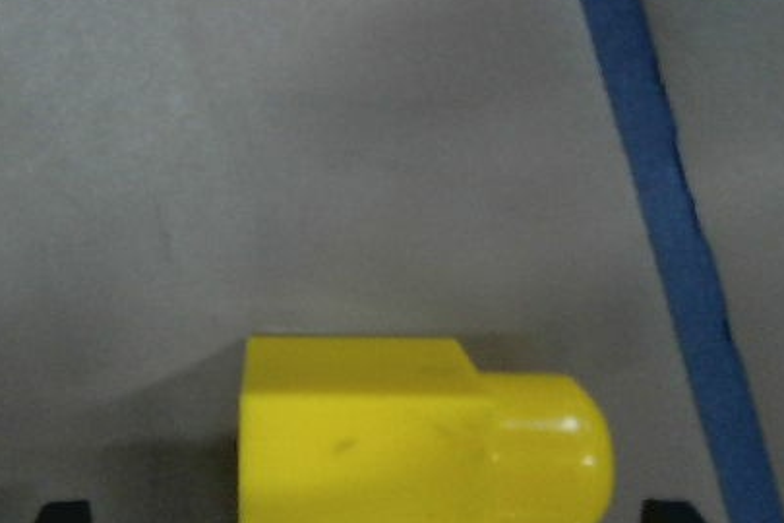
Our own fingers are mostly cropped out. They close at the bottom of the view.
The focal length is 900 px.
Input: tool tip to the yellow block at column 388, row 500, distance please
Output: 31 mm.
